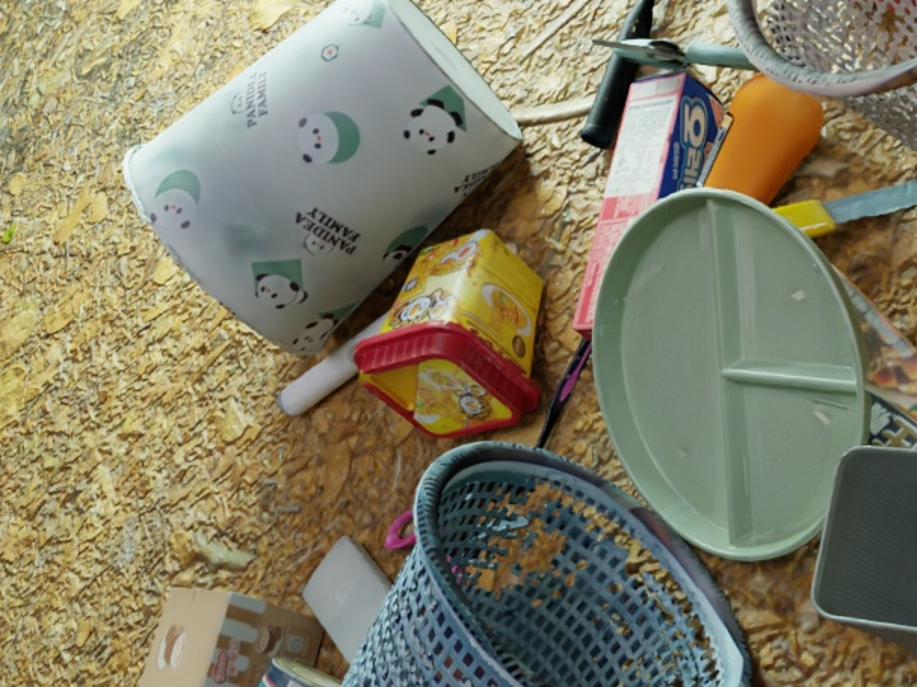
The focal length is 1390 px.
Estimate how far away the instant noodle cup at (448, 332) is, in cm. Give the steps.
Opposite edges: (457, 237), (457, 437)
True size parallel to the image plane ~ 15.1 cm
Size in pixels = 437 - 237 = 200 px
Distance from the camera = focal length * true size / size in pixels = 1390 * 15.1 / 200 = 104.9 cm
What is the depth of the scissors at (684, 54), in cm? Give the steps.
Opposite edges: (594, 44), (743, 51)
True size parallel to the image plane ~ 11.1 cm
Size in pixels = sqrt((743 - 594)**2 + (51 - 44)**2) = 149 px
Distance from the camera = focal length * true size / size in pixels = 1390 * 11.1 / 149 = 103.6 cm
